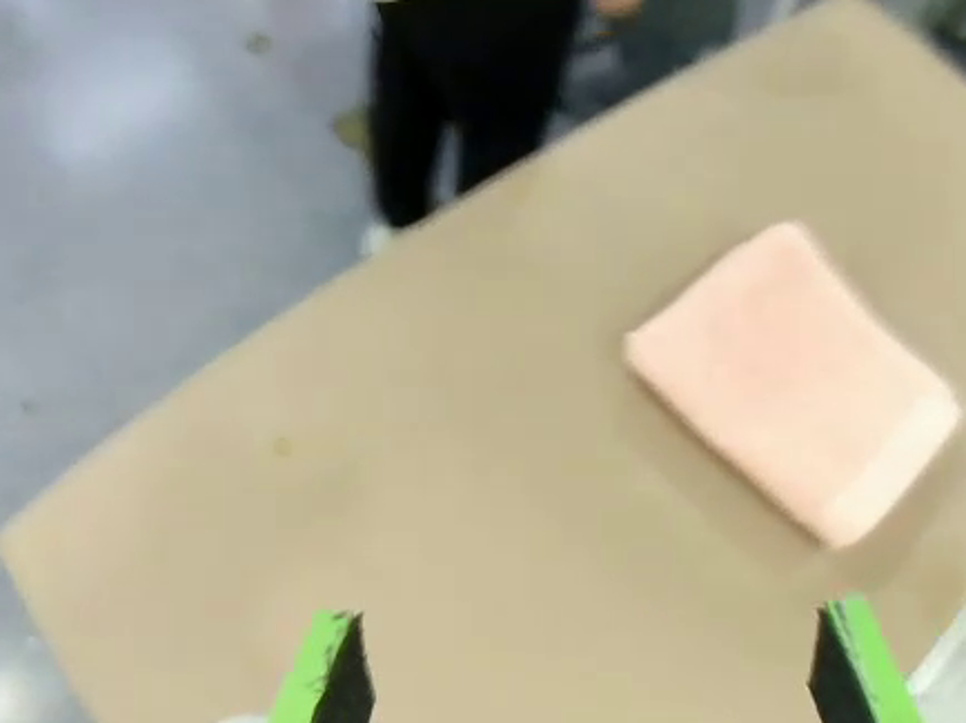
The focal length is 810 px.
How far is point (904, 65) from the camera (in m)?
0.945
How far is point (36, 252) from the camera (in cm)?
157.1
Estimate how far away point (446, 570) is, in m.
0.607
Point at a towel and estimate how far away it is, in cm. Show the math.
Location: (771, 359)
Edges: (700, 278), (899, 498)
Size in the image = √((899 - 700)² + (498 - 278)²) = 297 px
True size ≈ 24.9 cm
Distance = focal length × true size / size in the image = 810 × 24.9 / 297 = 67.9 cm
